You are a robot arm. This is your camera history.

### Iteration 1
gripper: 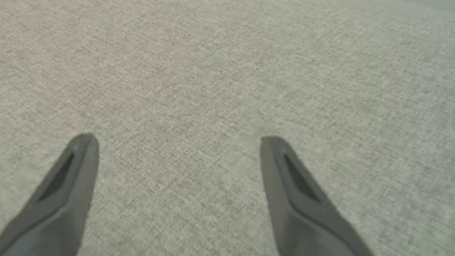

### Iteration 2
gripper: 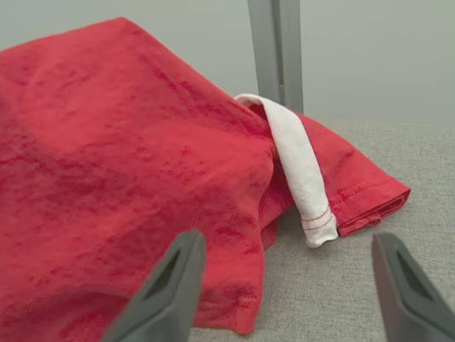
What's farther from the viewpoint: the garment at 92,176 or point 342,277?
The more distant is point 342,277.
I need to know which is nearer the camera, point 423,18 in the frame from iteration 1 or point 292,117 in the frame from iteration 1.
Point 292,117 in the frame from iteration 1 is closer to the camera.
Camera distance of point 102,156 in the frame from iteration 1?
Approximately 14.5 cm.
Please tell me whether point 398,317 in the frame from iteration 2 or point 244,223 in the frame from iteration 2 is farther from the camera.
Point 244,223 in the frame from iteration 2 is the farther one.
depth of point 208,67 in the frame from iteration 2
Depth: 74.7 cm.
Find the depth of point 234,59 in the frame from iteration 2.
72.9 cm from the camera.
